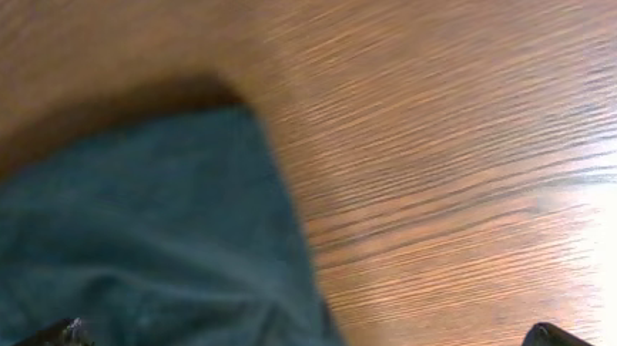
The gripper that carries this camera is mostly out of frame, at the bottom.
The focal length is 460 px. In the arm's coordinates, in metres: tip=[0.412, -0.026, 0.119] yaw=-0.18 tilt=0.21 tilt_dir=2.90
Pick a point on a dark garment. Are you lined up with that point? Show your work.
Dark garment: at (136, 238)
Spot straight below the gripper: (366, 140)
Gap right in the image ≈ -0.120 m
Gap up in the image ≈ -0.063 m
Image right, in the arm's axes = (cos(yaw), sin(yaw)) = (cos(-0.18), sin(-0.18)) = (0.984, -0.179)
Image up, in the arm's axes = (-sin(yaw), cos(yaw)) = (0.179, 0.984)
Move = gap right × image right + gap up × image up = -0.120 × (0.984, -0.179) + (-0.063) × (0.179, 0.984) = (-0.129, -0.041) m
Target = tip + move = (0.412, -0.026) + (-0.129, -0.041) = (0.283, -0.067) m
Distance to move = √((-0.129)² + (-0.041)²) = 0.135 m
Lined up (within 0.02 m)? 0.135 ≥ 0.02, so no
